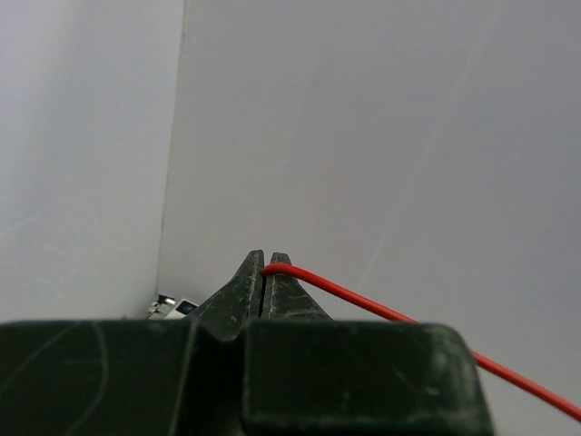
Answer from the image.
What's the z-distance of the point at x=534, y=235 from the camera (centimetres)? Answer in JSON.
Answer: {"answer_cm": 48.6}
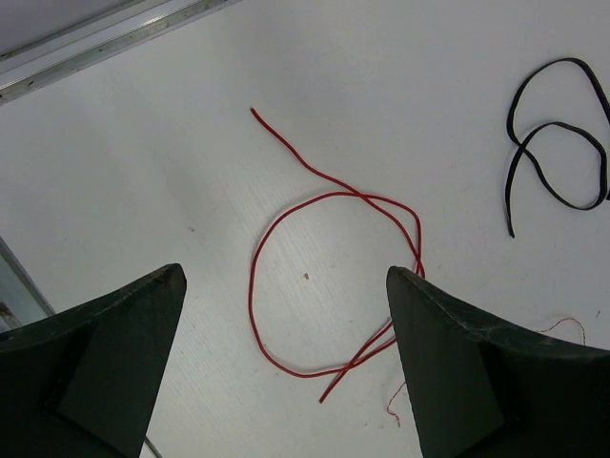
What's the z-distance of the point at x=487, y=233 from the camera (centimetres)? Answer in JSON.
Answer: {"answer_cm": 42.6}
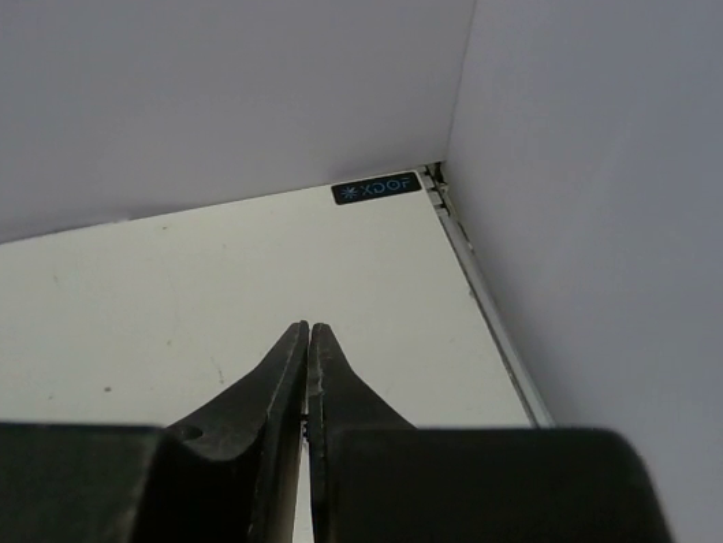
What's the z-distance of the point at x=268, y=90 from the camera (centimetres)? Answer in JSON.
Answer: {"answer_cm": 55.6}
